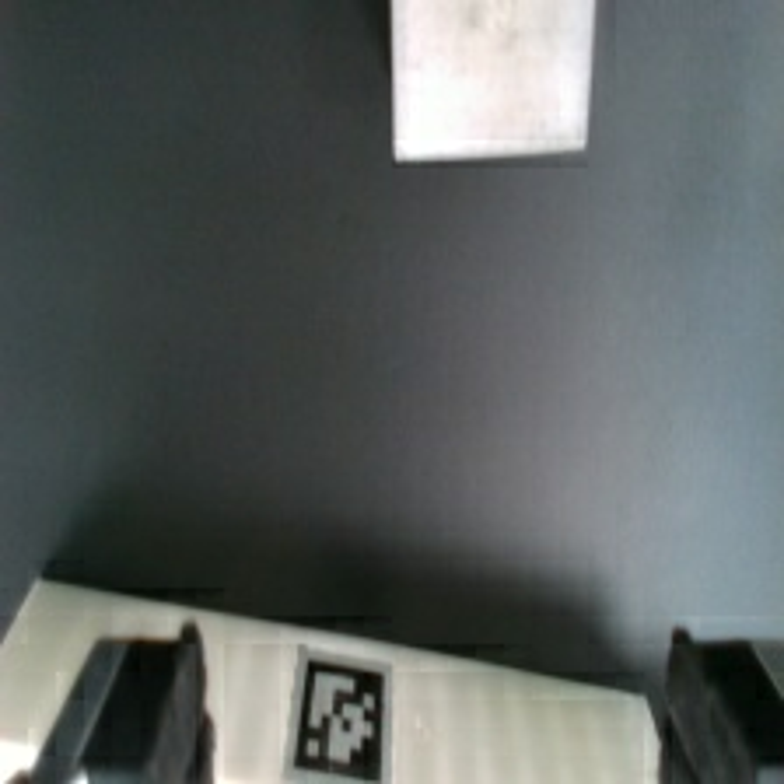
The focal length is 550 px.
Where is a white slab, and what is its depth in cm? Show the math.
Position in the image: (470, 78)
Opposite edges: (393, 80), (589, 80)
Size in the image = 589 - 393 = 196 px
True size: about 3.0 cm
Distance = focal length * true size / size in the image = 550 * 3.0 / 196 = 8.4 cm
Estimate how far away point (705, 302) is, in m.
0.13
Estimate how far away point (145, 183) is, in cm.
12.0
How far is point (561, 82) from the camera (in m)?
0.09
